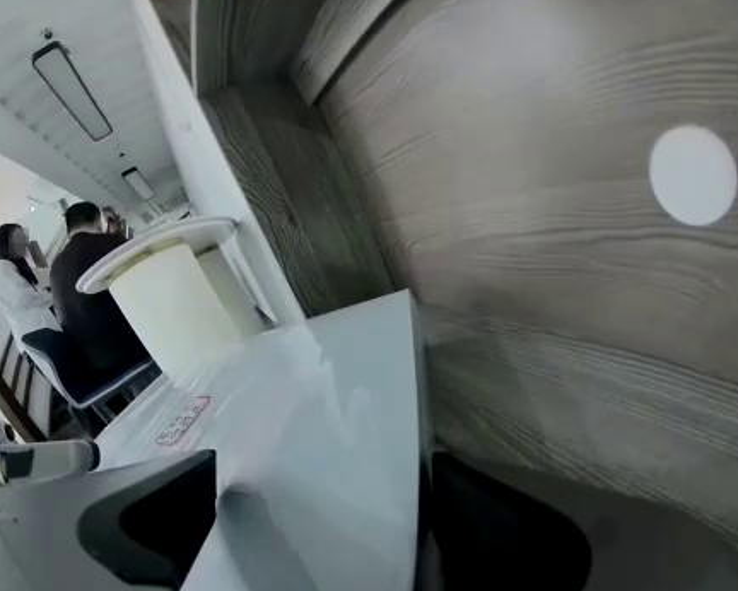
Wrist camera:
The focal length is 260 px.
The image puts pixel column 538, row 351 at a depth of 20 centimeters.
From the lens, pixel column 188, row 130 is about 103 centimeters away.
Seen from the camera, pixel column 169, row 229 lies at a depth of 57 centimeters.
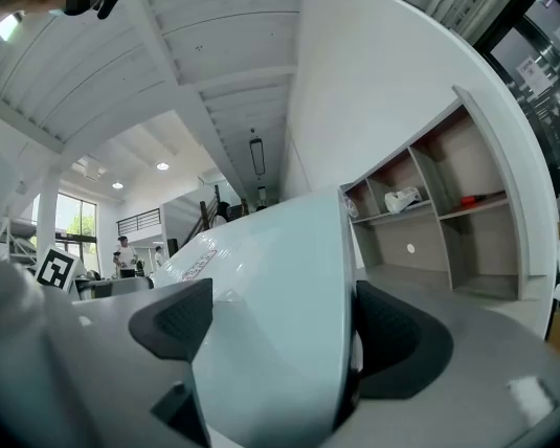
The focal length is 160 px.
The image puts pixel column 320, row 87 at a depth of 101 centimeters.
From the lens, pixel column 351, row 75 is about 66 centimeters away.
Seen from the camera, pixel column 410, row 117 lies at a depth of 47 centimeters.
